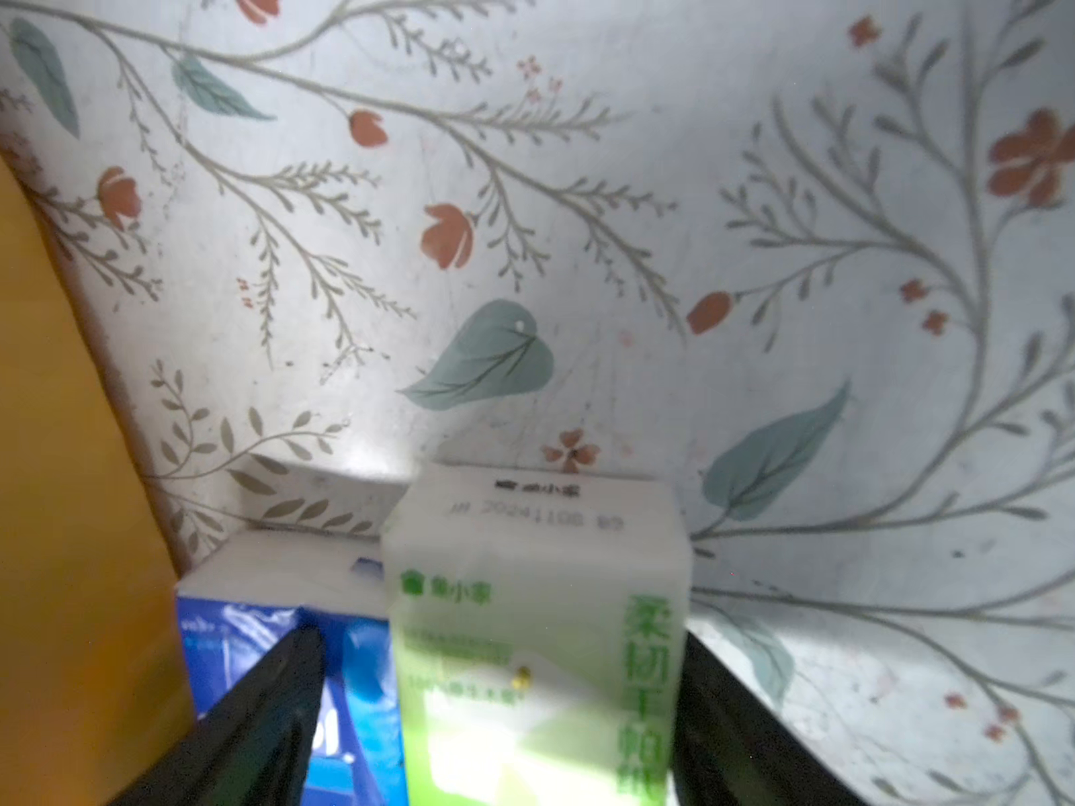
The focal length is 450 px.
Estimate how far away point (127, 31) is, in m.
0.092
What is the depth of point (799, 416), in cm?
9.0
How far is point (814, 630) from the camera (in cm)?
10.1
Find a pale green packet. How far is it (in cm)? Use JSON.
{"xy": [583, 614], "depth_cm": 7.6}
